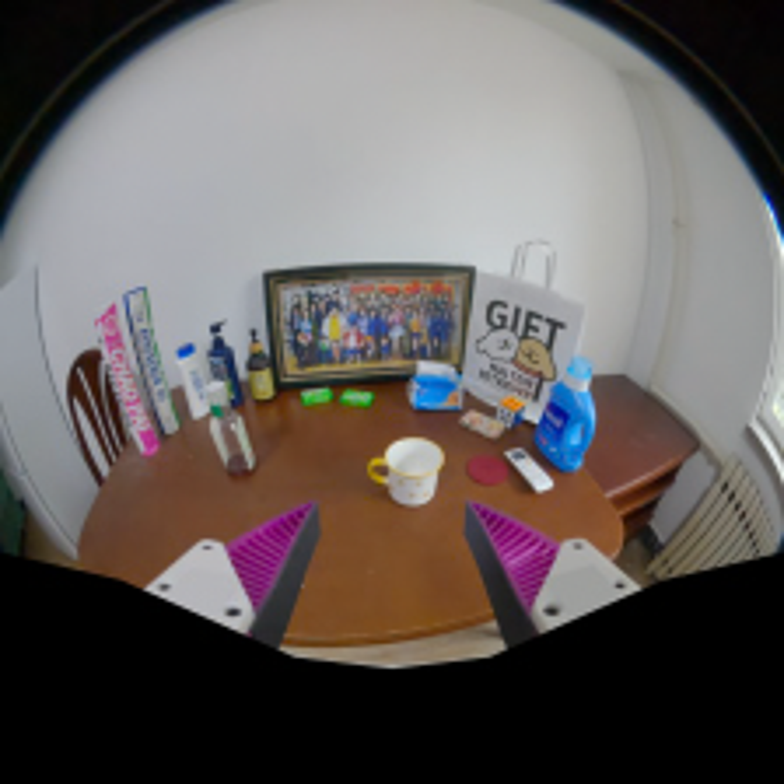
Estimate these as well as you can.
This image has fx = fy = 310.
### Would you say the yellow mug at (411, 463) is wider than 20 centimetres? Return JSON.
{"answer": false}

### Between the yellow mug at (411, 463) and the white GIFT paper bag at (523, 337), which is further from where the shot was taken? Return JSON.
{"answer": "white GIFT paper bag"}

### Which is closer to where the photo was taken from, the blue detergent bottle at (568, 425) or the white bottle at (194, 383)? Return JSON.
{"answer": "blue detergent bottle"}

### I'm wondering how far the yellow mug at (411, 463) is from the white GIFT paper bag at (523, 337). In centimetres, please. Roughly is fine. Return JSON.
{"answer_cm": 41}

